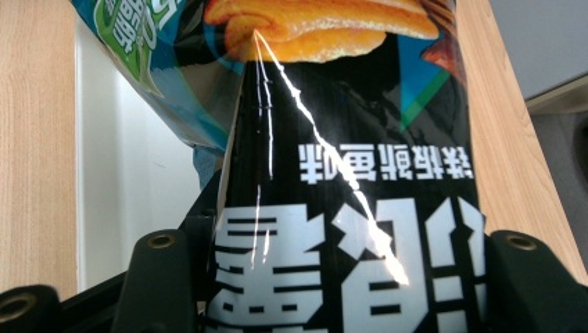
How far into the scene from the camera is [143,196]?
0.215 m

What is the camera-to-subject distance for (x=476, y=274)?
0.065m

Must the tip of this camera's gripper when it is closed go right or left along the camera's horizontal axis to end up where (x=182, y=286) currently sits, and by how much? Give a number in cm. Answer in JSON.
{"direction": "left", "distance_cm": 3.0}

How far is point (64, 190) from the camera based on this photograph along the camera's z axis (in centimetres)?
20.0

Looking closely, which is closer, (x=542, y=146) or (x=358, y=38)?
(x=358, y=38)

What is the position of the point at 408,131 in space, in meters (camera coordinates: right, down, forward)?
(0.025, -0.008, 0.066)

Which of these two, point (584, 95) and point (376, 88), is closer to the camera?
point (376, 88)

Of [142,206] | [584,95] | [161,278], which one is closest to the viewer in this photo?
[161,278]

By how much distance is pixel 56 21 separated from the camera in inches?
8.89

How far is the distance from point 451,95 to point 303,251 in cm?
4.8

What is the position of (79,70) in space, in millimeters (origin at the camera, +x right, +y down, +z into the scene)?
(-141, -63, 197)

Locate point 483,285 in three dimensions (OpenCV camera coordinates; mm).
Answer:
(41, 26, 65)

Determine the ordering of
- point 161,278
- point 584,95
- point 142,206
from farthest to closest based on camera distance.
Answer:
point 584,95, point 142,206, point 161,278

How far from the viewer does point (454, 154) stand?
6.6 centimetres

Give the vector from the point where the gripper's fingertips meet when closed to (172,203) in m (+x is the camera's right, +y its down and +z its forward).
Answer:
(-0.097, 0.021, 0.108)

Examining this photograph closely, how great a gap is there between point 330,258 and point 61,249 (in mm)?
207

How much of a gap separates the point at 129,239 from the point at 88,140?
0.070 metres

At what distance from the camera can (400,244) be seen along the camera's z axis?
62mm

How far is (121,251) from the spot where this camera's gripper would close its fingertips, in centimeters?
16.1

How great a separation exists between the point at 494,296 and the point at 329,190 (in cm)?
4.3

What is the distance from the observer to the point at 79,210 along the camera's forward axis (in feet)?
0.584

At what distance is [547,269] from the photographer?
62mm

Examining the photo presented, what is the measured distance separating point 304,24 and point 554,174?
1.702 m

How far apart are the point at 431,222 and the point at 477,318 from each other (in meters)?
0.022

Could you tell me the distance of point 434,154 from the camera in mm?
65

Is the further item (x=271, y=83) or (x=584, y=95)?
(x=584, y=95)

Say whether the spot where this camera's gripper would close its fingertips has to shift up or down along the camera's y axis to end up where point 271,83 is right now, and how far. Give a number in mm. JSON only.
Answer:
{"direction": "up", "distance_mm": 23}
